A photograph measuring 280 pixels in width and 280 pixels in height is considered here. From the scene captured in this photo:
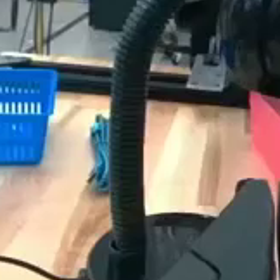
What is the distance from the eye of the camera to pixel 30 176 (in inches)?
21.57

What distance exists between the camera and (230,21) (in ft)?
1.378

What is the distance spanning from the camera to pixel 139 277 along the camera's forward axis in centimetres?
36.2

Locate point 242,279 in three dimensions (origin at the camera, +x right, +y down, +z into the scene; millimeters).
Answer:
(12, 17, 67)

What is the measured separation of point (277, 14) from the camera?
39.6cm

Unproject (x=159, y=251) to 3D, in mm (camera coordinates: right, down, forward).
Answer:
(16, 80, 411)

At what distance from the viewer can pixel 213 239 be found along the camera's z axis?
0.079m

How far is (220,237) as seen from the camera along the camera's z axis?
79 millimetres

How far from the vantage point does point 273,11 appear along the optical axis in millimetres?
395

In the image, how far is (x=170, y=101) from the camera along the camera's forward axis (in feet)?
2.559

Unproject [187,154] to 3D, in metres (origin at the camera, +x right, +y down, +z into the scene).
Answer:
(0.054, 0.016, 0.618)

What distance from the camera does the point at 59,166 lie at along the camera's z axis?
1.869 ft
